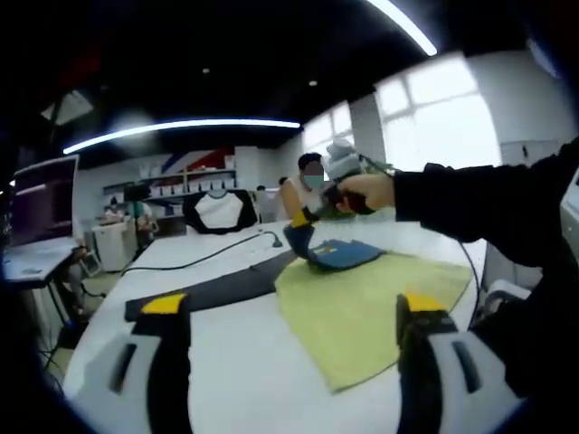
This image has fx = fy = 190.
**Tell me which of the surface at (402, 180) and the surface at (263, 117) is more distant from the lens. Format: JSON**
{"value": "surface at (263, 117)"}

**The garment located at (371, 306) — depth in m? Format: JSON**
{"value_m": 0.25}

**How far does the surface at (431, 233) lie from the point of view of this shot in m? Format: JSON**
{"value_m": 0.58}

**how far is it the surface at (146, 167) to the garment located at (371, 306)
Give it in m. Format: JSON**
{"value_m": 5.76}

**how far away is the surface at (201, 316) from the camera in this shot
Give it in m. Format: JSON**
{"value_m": 0.25}

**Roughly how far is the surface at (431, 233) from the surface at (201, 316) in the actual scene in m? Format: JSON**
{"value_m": 0.75}

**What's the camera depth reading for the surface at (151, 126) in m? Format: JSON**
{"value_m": 2.58}

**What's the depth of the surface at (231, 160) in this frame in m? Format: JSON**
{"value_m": 4.99}

